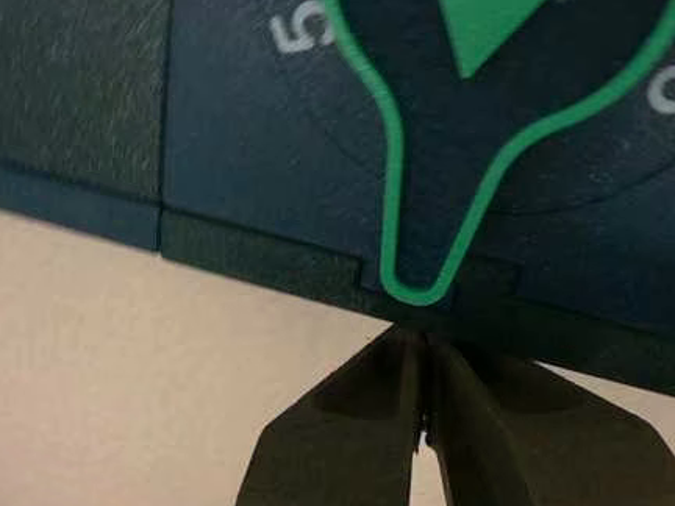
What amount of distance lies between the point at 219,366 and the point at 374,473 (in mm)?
170

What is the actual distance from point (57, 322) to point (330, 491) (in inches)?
8.18

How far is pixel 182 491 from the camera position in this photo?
0.883ft

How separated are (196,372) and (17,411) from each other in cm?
8.9

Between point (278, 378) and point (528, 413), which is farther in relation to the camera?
point (278, 378)

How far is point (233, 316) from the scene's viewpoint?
0.228 m

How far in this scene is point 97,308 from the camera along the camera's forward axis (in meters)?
0.246

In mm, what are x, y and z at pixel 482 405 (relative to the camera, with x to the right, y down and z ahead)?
(20, 21, 92)

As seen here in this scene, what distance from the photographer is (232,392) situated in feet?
0.793

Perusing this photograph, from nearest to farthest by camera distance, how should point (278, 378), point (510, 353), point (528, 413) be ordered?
point (528, 413) < point (510, 353) < point (278, 378)

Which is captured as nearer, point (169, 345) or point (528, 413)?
point (528, 413)

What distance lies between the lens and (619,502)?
71 mm

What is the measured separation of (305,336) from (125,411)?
8.6 centimetres

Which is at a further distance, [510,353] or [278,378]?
[278,378]

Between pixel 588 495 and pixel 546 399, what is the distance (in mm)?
22

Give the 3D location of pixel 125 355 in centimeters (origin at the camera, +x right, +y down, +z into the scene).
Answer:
(-7.6, 3.7, 25.0)

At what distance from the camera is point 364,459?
0.255 ft

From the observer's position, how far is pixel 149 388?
0.253m

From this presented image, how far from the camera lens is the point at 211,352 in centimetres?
23.7

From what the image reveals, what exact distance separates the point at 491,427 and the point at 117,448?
219 millimetres

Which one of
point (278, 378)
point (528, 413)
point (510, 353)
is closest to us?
point (528, 413)

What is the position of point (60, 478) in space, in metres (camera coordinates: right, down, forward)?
(-0.114, 0.093, 0.288)

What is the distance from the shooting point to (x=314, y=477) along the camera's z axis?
0.246ft
